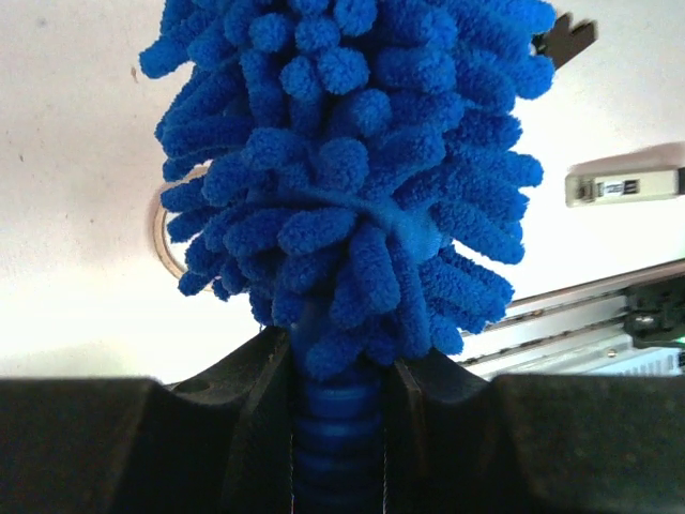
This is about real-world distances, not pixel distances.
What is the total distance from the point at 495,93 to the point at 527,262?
35.6 centimetres

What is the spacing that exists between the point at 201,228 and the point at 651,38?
1.703 feet

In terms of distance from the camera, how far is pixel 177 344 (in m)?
0.33

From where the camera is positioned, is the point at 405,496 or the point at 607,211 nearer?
the point at 405,496

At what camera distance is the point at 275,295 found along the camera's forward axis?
0.10m

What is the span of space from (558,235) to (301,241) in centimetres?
40.0

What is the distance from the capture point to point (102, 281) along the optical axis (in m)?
0.31

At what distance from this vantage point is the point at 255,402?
65mm

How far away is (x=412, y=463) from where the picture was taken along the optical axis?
0.225 ft

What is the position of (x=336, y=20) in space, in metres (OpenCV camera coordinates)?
(-0.001, -0.048, 0.085)

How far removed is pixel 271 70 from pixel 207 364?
292 mm

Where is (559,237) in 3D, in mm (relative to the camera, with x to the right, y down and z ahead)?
(217, -19, 419)

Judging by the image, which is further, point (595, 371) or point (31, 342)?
point (595, 371)

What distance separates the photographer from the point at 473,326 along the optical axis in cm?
10.3

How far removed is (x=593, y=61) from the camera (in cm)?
41.1

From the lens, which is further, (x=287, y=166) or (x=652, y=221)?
(x=652, y=221)

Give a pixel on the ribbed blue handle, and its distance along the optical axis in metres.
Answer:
(337,450), 0.099 metres

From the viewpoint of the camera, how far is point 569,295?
430 mm
